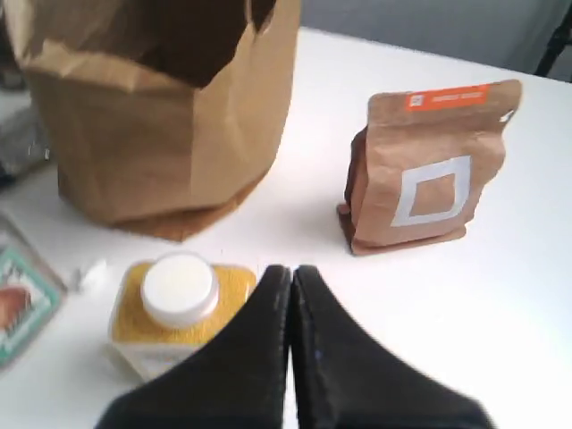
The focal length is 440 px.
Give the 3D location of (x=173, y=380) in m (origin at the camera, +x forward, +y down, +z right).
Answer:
(0.063, 0.026, -0.016)

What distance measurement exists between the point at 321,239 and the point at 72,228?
0.248 meters

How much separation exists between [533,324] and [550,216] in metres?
0.131

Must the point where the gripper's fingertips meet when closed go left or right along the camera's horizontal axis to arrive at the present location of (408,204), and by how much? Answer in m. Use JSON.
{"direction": "right", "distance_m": 0.105}

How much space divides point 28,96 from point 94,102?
0.361m

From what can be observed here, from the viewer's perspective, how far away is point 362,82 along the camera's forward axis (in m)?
0.593

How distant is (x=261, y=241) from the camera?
0.439m

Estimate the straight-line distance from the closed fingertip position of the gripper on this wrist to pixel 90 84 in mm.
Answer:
191

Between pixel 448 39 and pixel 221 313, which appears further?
pixel 448 39

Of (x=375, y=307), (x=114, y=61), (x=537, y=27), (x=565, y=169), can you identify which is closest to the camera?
(x=114, y=61)

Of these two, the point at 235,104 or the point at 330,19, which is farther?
the point at 330,19

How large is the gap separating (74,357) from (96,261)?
0.088m

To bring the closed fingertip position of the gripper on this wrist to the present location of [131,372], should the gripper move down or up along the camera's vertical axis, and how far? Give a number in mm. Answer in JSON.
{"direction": "down", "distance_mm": 110}

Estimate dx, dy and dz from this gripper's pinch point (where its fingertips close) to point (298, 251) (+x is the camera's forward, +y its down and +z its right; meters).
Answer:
(0.313, 0.021, 0.011)

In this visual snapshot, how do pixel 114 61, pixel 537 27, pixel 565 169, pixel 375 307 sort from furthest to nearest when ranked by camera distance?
pixel 537 27 → pixel 565 169 → pixel 375 307 → pixel 114 61

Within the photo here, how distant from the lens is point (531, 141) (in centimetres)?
53.5

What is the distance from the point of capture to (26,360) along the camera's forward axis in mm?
368

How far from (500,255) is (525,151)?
157mm

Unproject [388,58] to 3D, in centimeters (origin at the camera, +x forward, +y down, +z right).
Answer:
(62.7, -19.5, 14.6)

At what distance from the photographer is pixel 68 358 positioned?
0.370m

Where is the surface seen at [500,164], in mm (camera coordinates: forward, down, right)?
(381, -28, 185)

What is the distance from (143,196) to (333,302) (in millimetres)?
290

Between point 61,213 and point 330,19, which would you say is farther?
point 330,19

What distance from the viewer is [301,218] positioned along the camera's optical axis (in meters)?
0.457

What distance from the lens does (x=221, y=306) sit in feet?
0.852

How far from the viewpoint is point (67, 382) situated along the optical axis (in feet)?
1.176

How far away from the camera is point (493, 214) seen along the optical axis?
0.470 meters
